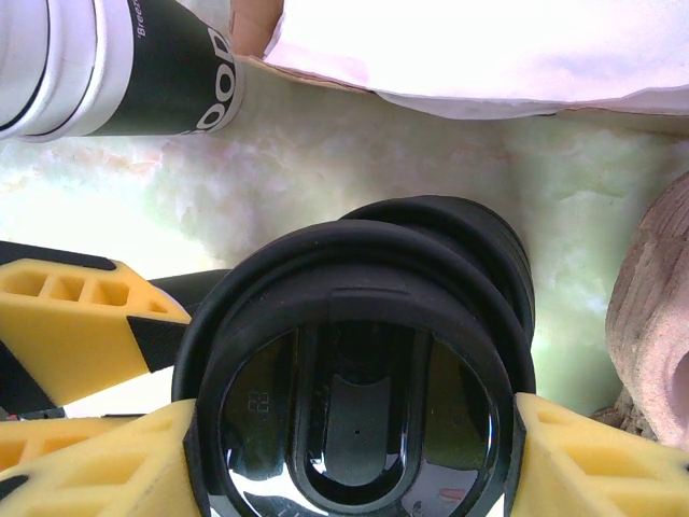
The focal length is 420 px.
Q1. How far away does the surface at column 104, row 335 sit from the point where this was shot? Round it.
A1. 13cm

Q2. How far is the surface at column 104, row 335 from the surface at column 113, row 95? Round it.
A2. 10cm

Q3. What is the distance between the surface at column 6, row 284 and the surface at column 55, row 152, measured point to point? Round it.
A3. 26cm

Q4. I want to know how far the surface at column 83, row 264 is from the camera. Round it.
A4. 14cm

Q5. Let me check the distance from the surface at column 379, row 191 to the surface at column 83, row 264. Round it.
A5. 15cm

